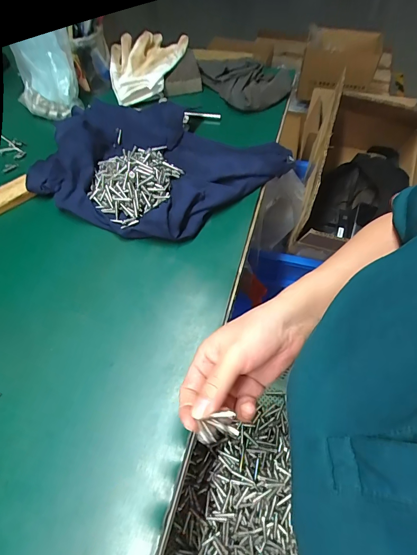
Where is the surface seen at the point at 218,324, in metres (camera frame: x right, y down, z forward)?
(0.011, 0.051, 0.349)

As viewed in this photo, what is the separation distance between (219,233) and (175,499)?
0.284 metres

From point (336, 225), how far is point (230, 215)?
0.366 meters

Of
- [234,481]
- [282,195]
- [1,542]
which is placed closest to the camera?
[1,542]

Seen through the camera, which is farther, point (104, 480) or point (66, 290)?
point (66, 290)

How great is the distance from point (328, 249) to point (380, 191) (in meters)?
0.271

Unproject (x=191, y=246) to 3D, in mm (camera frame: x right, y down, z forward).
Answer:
(-21, -39, 404)

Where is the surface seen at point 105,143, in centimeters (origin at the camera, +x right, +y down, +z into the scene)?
(-15.6, -20.3, 49.0)

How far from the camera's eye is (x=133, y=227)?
417 millimetres

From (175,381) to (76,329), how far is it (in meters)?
0.125

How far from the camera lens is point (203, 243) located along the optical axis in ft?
1.331

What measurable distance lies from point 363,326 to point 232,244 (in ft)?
0.745

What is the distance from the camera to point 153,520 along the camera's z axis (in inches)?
10.42

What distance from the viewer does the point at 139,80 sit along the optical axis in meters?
0.546

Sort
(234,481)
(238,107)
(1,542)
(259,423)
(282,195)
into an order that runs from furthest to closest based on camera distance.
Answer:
(282,195) → (238,107) → (259,423) → (234,481) → (1,542)

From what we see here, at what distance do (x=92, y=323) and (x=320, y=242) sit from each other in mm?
433

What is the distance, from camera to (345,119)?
0.685m

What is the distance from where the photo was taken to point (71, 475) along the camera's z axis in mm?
284

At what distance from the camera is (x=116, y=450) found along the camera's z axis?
11.60 inches

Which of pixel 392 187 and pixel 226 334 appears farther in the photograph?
pixel 392 187

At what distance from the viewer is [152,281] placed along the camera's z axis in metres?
0.380

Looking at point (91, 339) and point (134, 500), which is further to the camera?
point (91, 339)

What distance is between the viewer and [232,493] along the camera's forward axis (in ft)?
1.186
